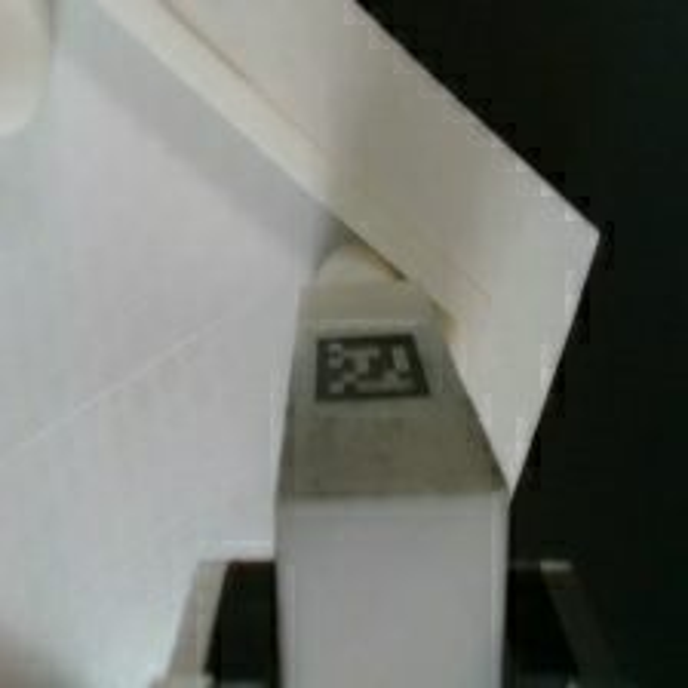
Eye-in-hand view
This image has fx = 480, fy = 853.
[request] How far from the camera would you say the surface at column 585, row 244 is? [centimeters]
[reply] 12.3cm
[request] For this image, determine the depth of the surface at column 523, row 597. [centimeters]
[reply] 7.9cm
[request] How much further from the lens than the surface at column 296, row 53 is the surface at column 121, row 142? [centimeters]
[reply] 2.8cm
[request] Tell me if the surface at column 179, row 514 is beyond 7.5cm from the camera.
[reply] Yes
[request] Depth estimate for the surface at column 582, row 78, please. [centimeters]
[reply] 14.2cm
